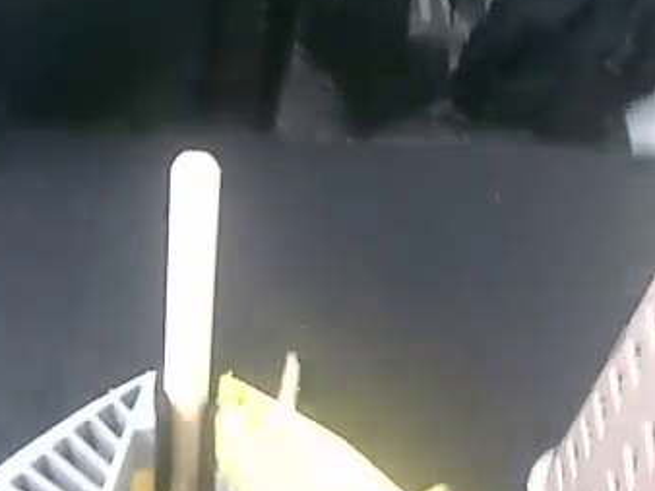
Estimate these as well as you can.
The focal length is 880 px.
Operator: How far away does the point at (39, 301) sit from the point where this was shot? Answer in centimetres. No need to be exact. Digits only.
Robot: 41
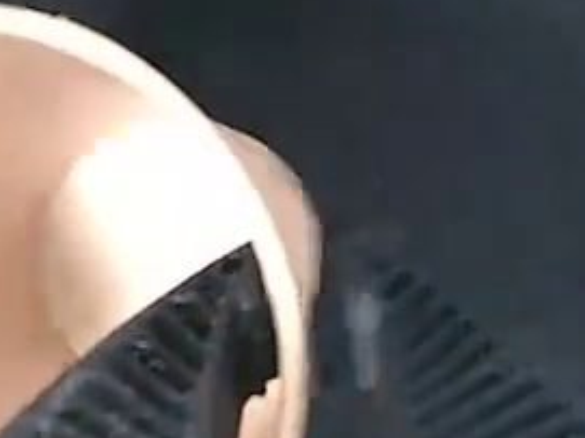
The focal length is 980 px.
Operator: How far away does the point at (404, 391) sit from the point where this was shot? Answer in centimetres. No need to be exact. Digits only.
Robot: 10
